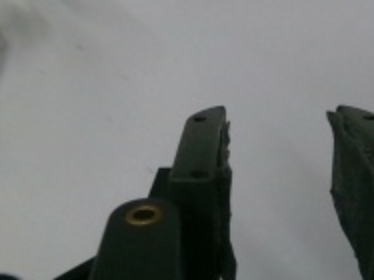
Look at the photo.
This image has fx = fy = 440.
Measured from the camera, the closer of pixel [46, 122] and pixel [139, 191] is pixel [139, 191].
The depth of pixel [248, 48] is 20.2 cm.
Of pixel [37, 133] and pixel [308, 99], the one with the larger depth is pixel [37, 133].
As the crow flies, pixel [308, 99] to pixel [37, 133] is 12.6 cm.
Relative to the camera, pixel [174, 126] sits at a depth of 19.3 cm.
